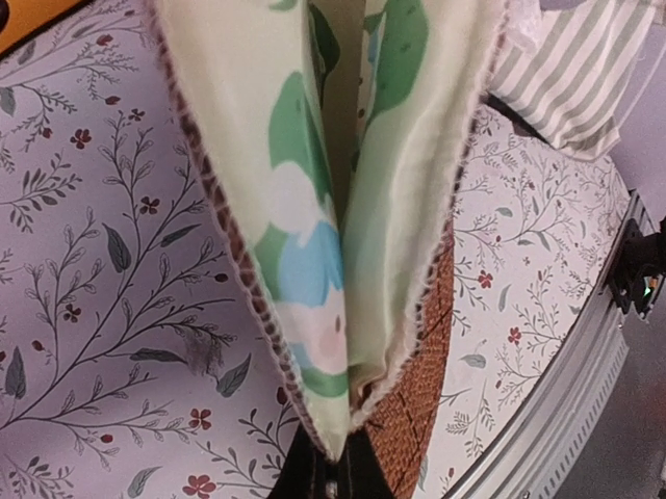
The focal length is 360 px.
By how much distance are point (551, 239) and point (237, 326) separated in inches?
13.53

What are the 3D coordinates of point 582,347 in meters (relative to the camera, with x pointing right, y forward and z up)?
(0.292, 0.328, -0.119)

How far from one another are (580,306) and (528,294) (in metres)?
0.11

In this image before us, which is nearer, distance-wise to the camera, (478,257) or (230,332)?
(230,332)

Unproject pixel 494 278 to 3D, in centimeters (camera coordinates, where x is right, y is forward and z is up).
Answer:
(15.1, 30.2, -3.1)

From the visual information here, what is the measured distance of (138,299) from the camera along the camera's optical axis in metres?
0.20

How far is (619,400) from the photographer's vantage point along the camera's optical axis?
337mm

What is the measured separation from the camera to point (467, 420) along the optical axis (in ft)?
0.82

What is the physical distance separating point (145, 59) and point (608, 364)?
605 mm

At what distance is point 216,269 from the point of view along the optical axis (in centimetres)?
21.8

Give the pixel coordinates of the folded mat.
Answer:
(312,239)

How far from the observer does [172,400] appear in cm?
18.5

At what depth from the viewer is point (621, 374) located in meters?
0.35

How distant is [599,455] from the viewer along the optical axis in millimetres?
300

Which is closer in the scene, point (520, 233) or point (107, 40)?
point (107, 40)

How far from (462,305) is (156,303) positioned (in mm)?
232

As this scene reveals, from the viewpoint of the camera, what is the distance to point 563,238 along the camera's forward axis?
1.190 ft

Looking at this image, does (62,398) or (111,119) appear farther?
(111,119)
